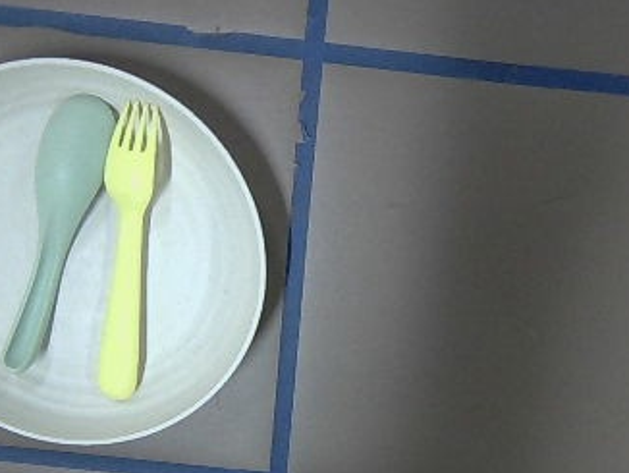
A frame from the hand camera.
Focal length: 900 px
### From the viewpoint of this shot, is the point at x=313, y=340 under 30 cm away? (yes/no)
No.

### Work out how far the point at x=431, y=37 is from the point at x=213, y=22. Give it in centimeters. Reply in plain English.
That's roughly 10.8 cm.

### please estimate depth for the point at x=186, y=49
Give it in centimeters. Reply in plain English.
46.6 cm, roughly.

### How far does the point at x=431, y=37 lie from the point of view of this shot in centimeters? Reply in plain English.
I'd say 44.7 cm.

### The point at x=491, y=37 is less than 90 cm from camera, true? (yes/no)
Yes.

### How far is the point at x=352, y=319 from me, looking through this camera in centimeters? Reply in plain English.
It's 48.3 cm away.

### Find the real distance, not the image one, between the point at x=174, y=329 and the point at x=352, y=319. Give it in centimeters. Reply in plain English.
That's roughly 9.5 cm.

### How distant is the point at x=186, y=49 from the point at x=313, y=340 in centimeters? Reply in plain English.
Close to 16.3 cm.

